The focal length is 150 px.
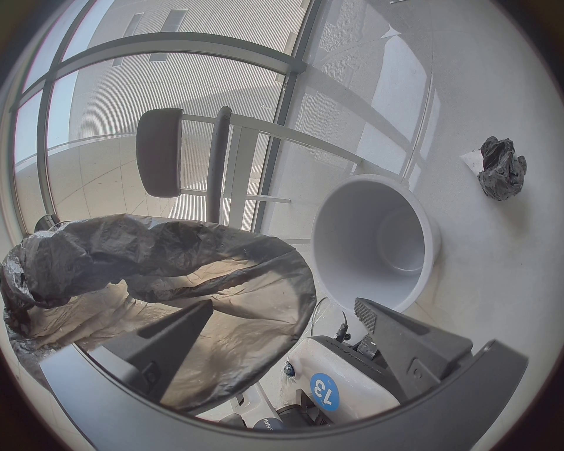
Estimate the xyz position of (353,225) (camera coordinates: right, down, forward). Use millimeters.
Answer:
(176, -2, 347)

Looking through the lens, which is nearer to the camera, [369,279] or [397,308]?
[397,308]

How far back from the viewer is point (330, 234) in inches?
13.00

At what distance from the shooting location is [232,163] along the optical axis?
31.7 centimetres

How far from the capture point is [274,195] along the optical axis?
3.642ft

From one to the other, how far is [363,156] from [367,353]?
575 millimetres

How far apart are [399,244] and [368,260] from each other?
0.311 feet

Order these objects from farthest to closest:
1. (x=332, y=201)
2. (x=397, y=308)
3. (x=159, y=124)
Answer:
(x=159, y=124) → (x=332, y=201) → (x=397, y=308)

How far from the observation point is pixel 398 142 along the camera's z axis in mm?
331

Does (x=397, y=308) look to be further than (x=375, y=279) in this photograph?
No

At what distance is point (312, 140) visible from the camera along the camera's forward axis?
1.203ft

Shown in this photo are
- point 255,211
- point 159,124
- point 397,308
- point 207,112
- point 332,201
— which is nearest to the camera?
point 397,308

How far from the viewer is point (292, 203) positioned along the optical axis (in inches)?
34.63

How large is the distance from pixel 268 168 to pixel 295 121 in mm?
406

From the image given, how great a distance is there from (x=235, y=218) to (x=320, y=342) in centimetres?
39.5

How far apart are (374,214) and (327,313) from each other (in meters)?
0.479

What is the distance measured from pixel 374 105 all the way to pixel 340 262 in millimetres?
520

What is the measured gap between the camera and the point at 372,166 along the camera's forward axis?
42.0 cm

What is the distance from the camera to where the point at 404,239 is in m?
0.326

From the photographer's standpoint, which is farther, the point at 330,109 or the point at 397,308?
the point at 330,109

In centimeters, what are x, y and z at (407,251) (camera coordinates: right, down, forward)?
(32.4, 6.5, 31.9)

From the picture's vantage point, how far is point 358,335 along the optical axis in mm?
421

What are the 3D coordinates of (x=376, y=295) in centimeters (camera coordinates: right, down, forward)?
(18.5, 13.5, 24.9)
